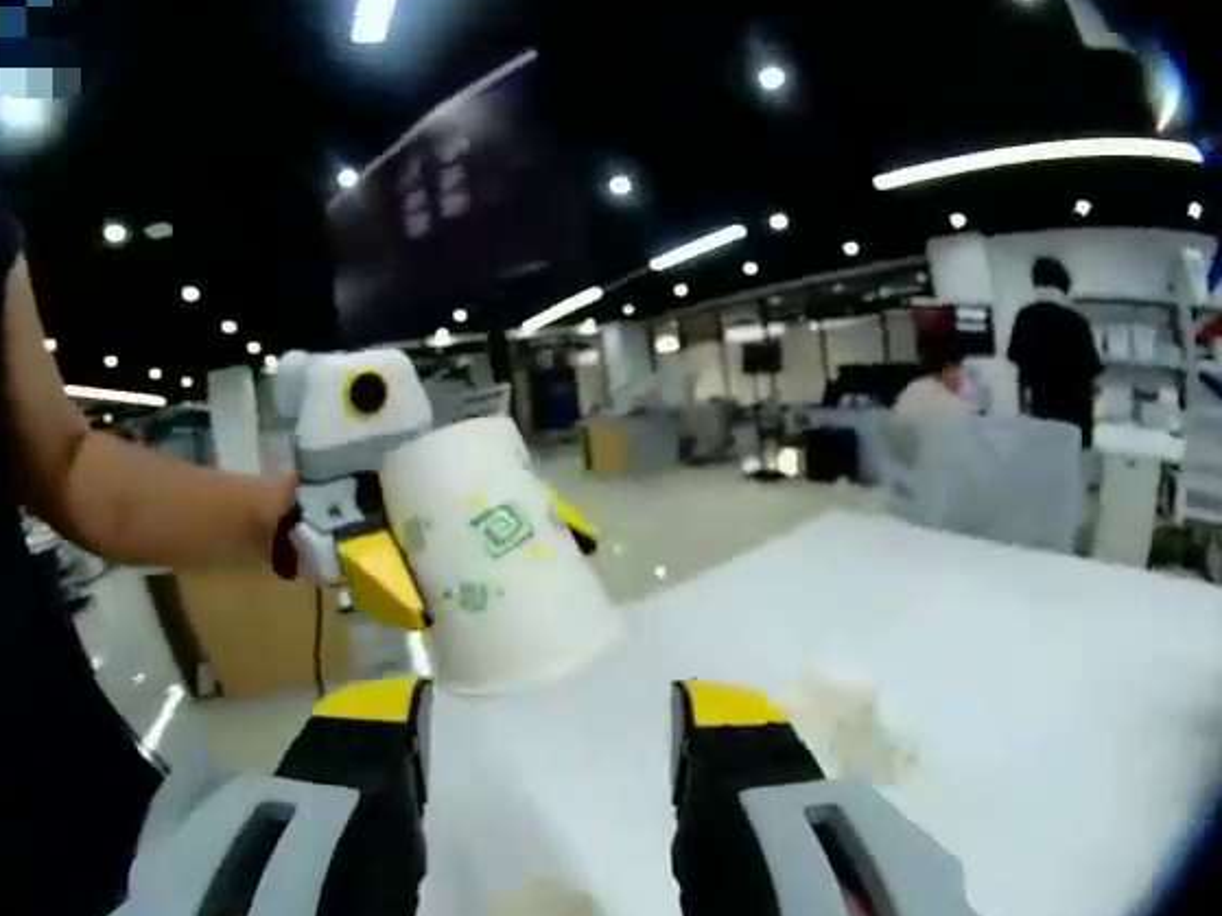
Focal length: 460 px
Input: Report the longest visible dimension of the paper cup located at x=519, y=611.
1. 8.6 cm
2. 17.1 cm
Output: 1
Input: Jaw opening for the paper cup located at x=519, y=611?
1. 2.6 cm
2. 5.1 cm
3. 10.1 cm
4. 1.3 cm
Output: 2
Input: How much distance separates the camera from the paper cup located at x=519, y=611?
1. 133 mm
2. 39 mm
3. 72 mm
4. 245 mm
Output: 1
